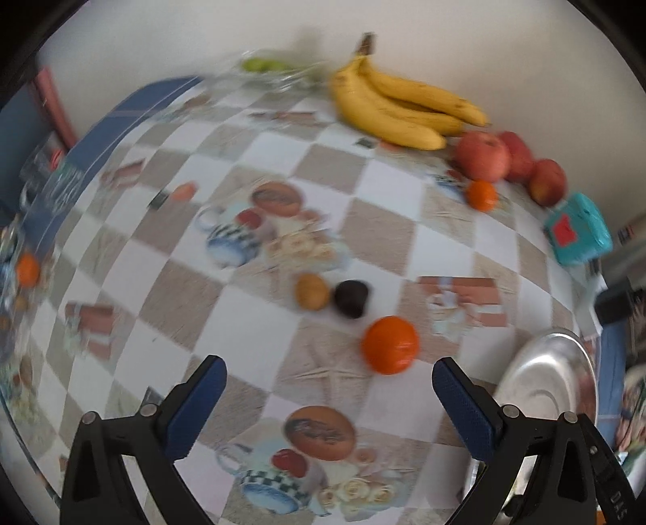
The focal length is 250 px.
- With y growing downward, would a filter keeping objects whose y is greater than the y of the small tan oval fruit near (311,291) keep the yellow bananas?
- No
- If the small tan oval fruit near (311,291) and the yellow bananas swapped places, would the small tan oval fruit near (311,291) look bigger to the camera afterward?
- No
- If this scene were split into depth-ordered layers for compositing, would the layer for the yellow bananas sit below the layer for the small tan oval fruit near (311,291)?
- Yes
